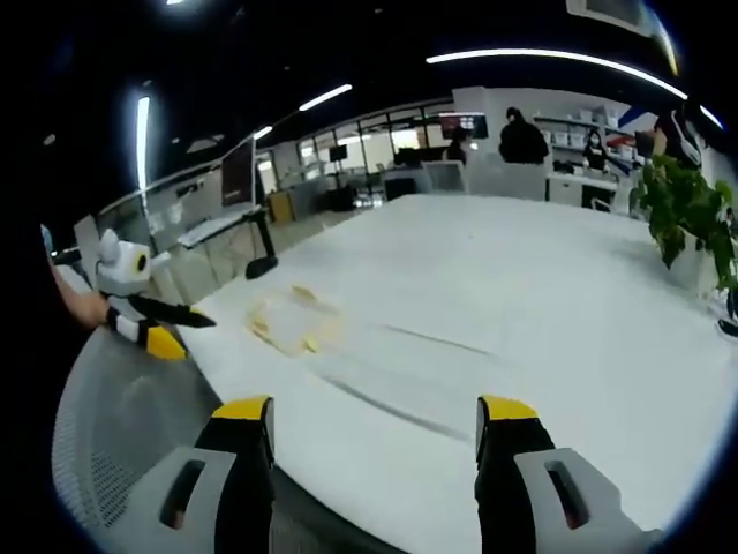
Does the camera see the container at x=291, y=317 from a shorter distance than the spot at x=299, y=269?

Yes

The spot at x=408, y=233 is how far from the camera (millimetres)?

666 millimetres

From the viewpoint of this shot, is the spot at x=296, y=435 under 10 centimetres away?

No

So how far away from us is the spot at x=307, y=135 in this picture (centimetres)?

462.9 centimetres

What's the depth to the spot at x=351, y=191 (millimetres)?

4944 millimetres

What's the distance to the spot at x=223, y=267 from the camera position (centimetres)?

99.2 centimetres

